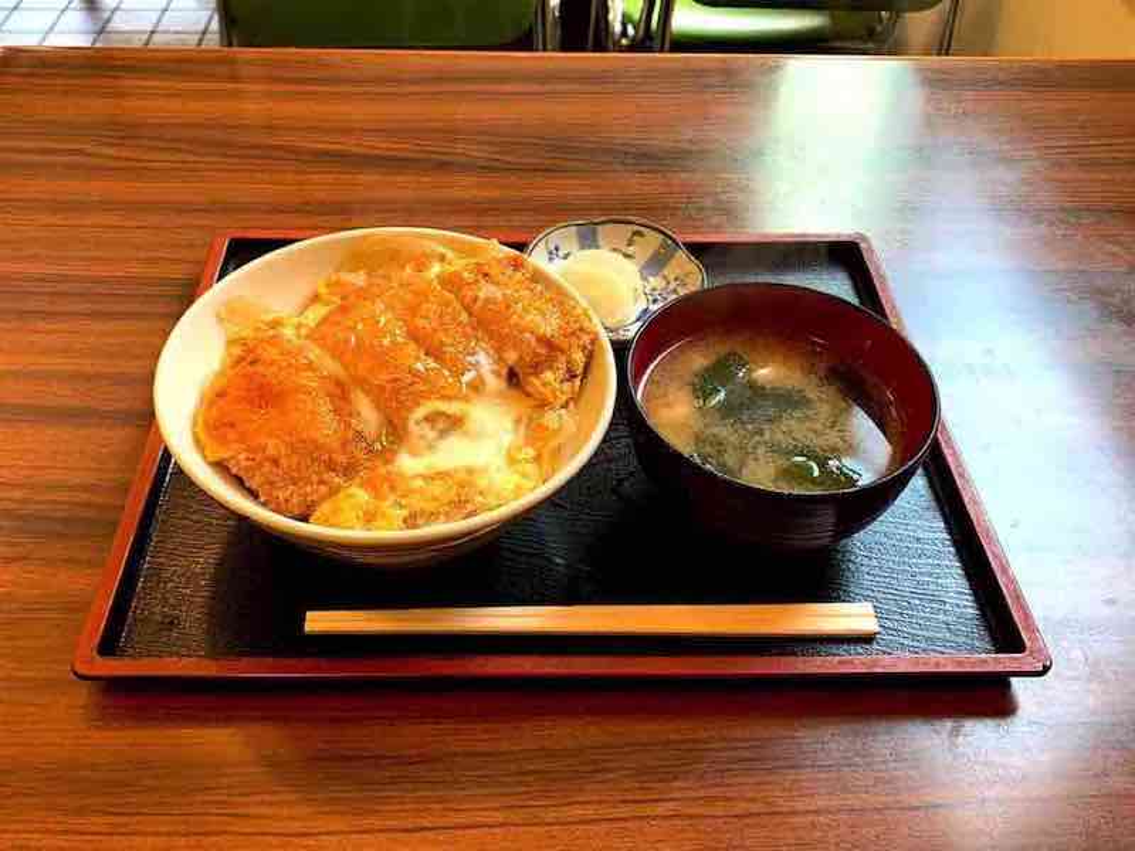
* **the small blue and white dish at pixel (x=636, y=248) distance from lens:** 71.4 centimetres
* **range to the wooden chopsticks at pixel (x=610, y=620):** 54.3 centimetres
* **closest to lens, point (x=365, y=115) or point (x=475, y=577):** point (x=475, y=577)
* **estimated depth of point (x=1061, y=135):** 84.3 centimetres
